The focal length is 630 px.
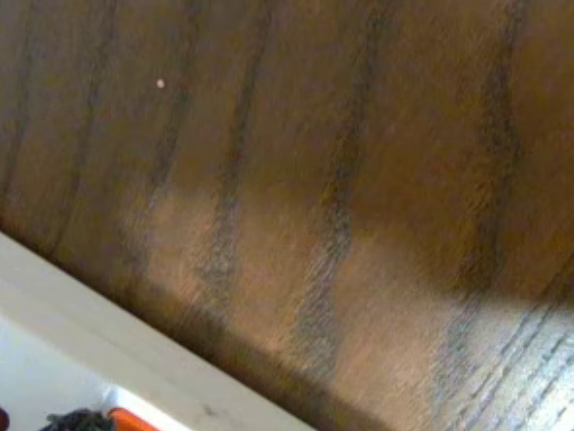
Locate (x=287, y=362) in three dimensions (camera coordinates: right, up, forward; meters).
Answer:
(0.001, -0.027, 0.118)

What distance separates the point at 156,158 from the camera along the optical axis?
0.11 metres

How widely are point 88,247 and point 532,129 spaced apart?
0.08m

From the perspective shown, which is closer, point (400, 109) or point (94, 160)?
point (400, 109)

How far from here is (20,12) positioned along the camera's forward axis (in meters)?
0.11

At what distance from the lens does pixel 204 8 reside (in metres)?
0.10

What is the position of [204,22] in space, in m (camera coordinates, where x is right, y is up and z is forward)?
(-0.013, 0.030, 0.103)

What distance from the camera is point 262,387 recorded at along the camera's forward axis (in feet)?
0.40

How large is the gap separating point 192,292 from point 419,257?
4.3cm

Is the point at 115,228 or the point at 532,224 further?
the point at 115,228

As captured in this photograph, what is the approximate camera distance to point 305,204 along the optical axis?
10.7cm

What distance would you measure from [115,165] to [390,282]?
0.05 m

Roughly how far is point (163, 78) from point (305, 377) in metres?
0.06

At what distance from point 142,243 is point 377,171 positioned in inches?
1.82

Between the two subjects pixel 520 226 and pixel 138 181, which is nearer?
pixel 520 226

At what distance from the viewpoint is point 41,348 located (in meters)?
0.11

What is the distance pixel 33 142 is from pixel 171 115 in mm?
28

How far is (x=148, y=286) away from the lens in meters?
0.12

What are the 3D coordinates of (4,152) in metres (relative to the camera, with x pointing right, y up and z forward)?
(-0.050, 0.011, 0.124)

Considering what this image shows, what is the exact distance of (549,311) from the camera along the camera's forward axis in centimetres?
9.8

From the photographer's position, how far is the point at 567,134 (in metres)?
0.09
